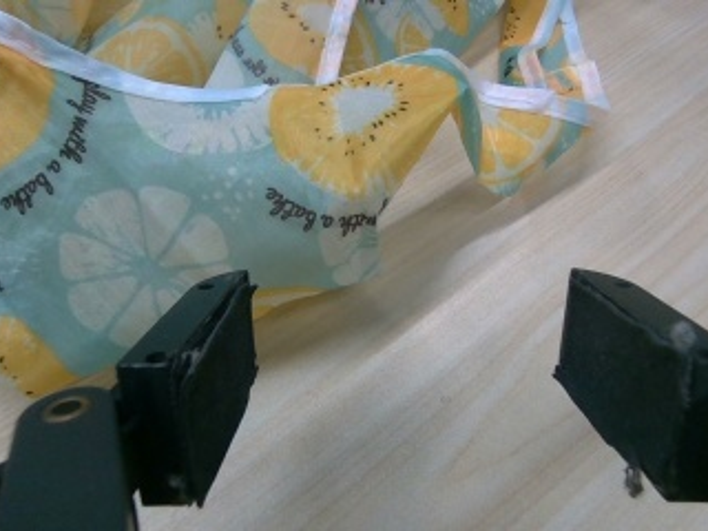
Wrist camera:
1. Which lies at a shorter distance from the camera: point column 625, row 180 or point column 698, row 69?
Point column 625, row 180.
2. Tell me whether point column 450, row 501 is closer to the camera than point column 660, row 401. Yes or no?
No.
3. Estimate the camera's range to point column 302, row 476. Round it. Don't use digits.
Thirteen centimetres.
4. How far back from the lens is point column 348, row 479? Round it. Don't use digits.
Thirteen centimetres.
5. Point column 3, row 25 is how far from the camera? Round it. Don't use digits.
Eleven centimetres.
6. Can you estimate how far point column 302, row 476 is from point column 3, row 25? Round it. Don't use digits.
Thirteen centimetres.
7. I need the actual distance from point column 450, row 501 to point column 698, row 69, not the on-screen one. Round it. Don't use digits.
Twenty-one centimetres.
